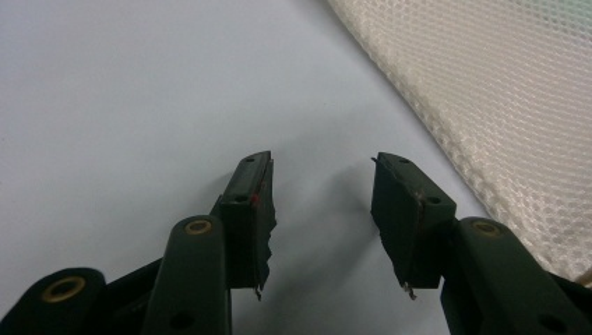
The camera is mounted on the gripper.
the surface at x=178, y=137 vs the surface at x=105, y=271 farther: the surface at x=178, y=137
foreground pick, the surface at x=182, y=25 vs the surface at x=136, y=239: the surface at x=136, y=239
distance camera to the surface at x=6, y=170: 11.2 centimeters
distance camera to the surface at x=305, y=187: 11.4 centimeters
